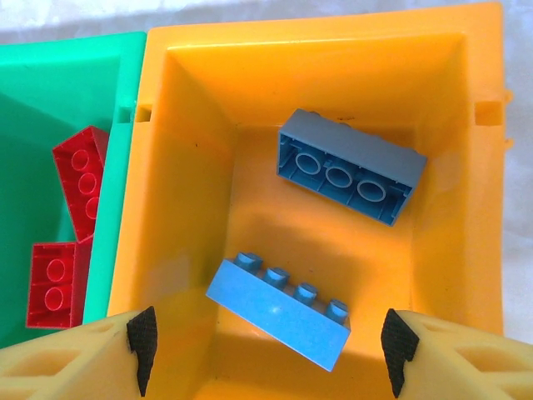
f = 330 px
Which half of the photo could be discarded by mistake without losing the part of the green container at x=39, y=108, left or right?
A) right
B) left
A
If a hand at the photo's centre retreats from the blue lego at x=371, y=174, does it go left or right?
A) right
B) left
B
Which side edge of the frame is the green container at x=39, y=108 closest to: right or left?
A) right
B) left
B
